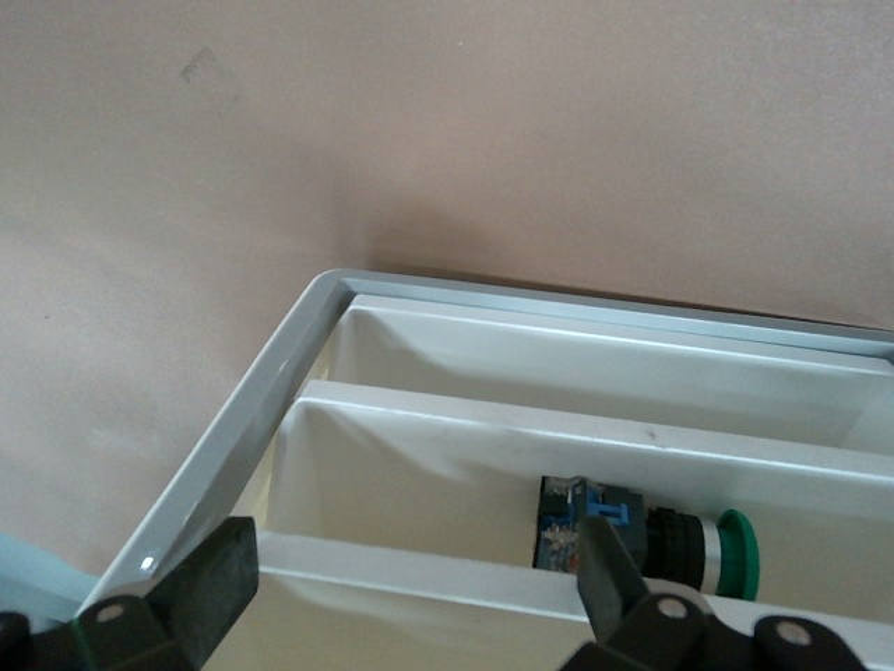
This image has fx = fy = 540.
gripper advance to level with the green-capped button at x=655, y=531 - 3 cm
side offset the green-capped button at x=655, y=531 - right by 8 cm
